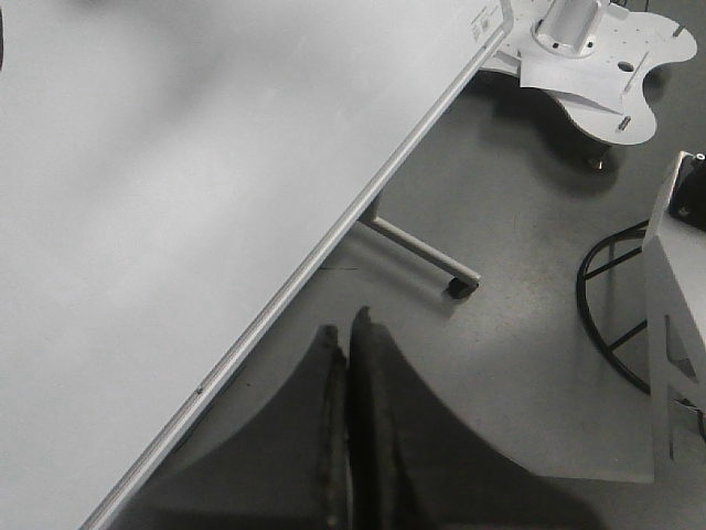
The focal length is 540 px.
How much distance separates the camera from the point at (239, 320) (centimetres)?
In camera coordinates, the point at (239, 320) has a depth of 43.5 centimetres.
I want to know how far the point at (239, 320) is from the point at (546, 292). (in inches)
The distance of the point at (239, 320) from the point at (546, 292) is about 46.0 inches.
